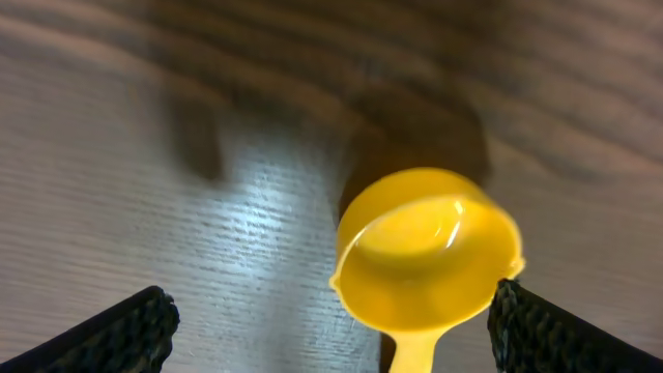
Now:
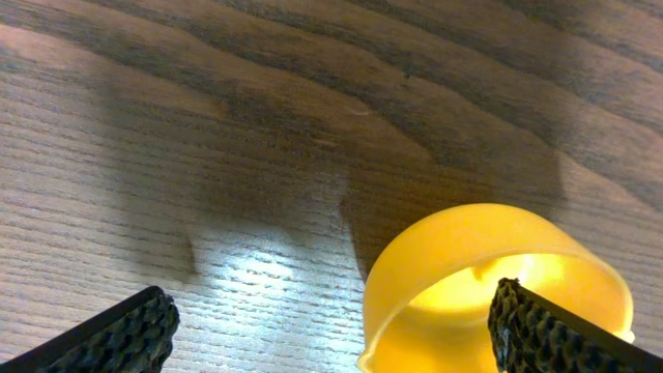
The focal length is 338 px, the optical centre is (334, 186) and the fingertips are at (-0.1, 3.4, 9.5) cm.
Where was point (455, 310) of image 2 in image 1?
[407, 253]
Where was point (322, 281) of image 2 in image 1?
[305, 232]
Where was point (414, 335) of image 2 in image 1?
[375, 272]
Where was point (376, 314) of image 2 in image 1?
[343, 242]
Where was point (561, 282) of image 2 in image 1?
[480, 229]
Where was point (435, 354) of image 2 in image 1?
[392, 290]
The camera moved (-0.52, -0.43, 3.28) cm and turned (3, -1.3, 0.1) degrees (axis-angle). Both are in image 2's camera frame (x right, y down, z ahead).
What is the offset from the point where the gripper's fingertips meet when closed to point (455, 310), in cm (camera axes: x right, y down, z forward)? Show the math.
Match in image 1: (407, 253)
Lens distortion: small
Corrected for the turn = (407, 253) rotated by (-3, 1.3, -0.1) degrees = (416, 272)
Disparity in x = 416 - 455 = -39 px
Pixels from centre = 416 - 334 = 82 px
Depth = (focal length * move right - pixels from centre * move ahead) / disparity = (338 * (-0.52) - 82 * 3.28) / (-39) = (-175.76 - 268.96) / (-39) = -444.72 / (-39) = 11.4 cm
Right of the camera = (x - centre x) * depth / focal length = (455 - 334) * 11.4 / 338 = 4.1 cm
Down from the camera = (y - centre y) * depth / focal length = (310 - 186) * 11.4 / 338 = 4.2 cm
Offset = (right, down, depth) - fingertips = (4.1, 4.2, 11.4) - (-0.1, 3.4, 9.5) = (4.2, 0.8, 1.9) cm
Would the fingertips close on that exact spot? maybe
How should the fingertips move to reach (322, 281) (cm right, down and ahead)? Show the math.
Match in image 1: (305, 232)
Lens distortion: small
Corrected for the turn = (305, 232) rotated by (-3, 1.3, -0.1) degrees = (313, 250)
Disparity in y = 250 - 281 = -31 px
Pixels from centre = 250 - 186 = 64 px
Depth = (focal length * move down - pixels from centre * move ahead) / disparity = (338 * (-0.43) - 64 * 3.28) / (-31) = (-145.34 - 209.92) / (-31) = -355.26 / (-31) = 11.5 cm
Right of the camera = (x - centre x) * depth / focal length = (322 - 334) * 11.5 / 338 = -0.4 cm
Down from the camera = (y - centre y) * depth / focal length = (281 - 186) * 11.5 / 338 = 3.2 cm
Offset = (right, down, depth) - fingertips = (-0.4, 3.2, 11.5) - (-0.1, 3.4, 9.5) = (-0.3, -0.2, 2.0) cm
Would the fingertips close on that exact spot? no
